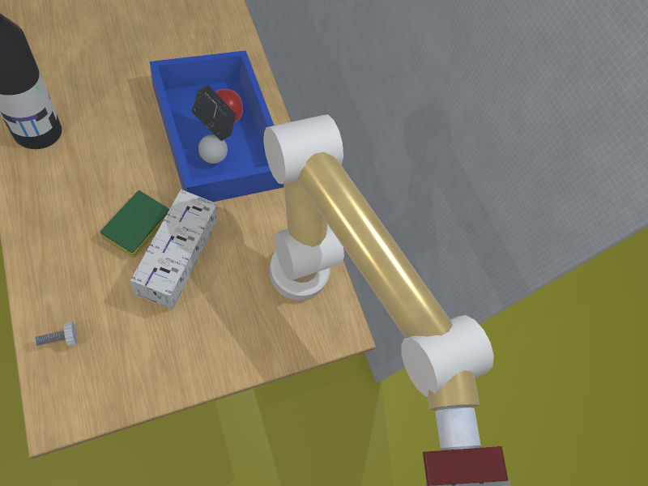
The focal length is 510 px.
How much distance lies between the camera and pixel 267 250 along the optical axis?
99.7 cm

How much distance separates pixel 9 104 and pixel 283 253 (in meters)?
0.53

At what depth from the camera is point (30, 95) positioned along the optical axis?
34.30 inches

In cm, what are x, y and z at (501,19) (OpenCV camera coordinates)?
(28.6, -36.0, 82.8)

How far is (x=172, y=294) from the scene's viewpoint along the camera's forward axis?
85.4 centimetres

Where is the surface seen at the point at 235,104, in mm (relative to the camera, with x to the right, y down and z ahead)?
(-180, -282, 1043)

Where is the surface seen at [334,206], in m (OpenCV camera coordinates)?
(0.015, -0.052, 0.728)

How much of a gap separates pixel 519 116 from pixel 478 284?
1.189ft

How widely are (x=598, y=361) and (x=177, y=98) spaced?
1765 millimetres

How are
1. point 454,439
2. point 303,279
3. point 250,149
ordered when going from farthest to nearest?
point 250,149 > point 303,279 > point 454,439

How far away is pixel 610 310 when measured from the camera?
2054 mm

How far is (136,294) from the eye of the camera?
903 millimetres

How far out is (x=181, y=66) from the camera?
41.58 inches

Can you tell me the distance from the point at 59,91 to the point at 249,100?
0.38 meters

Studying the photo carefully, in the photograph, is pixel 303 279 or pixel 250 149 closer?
pixel 303 279

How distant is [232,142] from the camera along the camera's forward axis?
107.9cm

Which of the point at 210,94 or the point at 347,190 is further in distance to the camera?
the point at 210,94

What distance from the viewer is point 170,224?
89.9 cm

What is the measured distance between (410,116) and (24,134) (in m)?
0.78

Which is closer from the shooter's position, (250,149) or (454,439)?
(454,439)

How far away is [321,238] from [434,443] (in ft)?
3.73

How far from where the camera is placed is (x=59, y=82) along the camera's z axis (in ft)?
3.47

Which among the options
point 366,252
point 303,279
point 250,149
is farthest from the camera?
point 250,149
